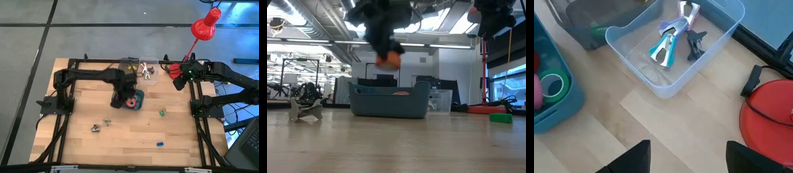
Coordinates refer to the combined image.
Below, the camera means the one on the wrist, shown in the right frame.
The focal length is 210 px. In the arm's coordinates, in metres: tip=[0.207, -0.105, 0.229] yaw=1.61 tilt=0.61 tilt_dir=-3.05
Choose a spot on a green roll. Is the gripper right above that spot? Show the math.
Green roll: at (554, 86)
Going straight down, the gripper lands at: (682, 161)
Gap right in the picture ≈ -0.235 m
Gap up in the picture ≈ 0.132 m
Picture right, in the arm's axes = (cos(yaw), sin(yaw)) = (cos(1.61), sin(1.61)) = (-0.039, 0.999)
Picture up, in the arm's axes = (-sin(yaw), cos(yaw)) = (-0.999, -0.039)
Move = gap right × picture right + gap up × picture up = -0.235 × (-0.039, 0.999) + 0.132 × (-0.999, -0.039) = (-0.123, -0.240) m
Target = tip + move = (0.207, -0.105) + (-0.123, -0.240) = (0.084, -0.345) m
Distance to move = √((-0.123)² + (-0.240)²) = 0.270 m
Lined up (within 0.02 m)? 0.270 ≥ 0.02, so no
